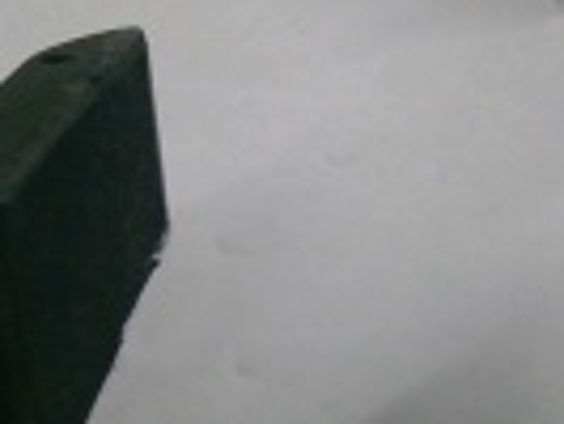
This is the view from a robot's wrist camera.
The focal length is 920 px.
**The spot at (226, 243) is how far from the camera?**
0.152 m

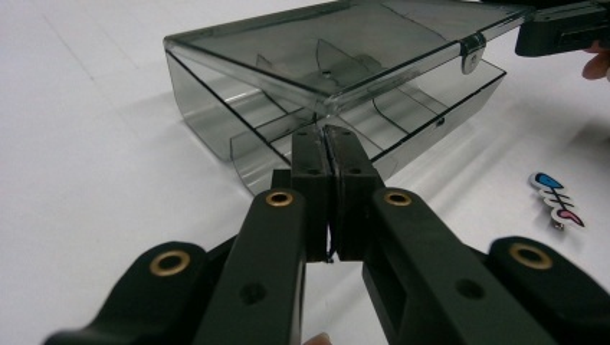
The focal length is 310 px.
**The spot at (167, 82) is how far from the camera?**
0.219 m

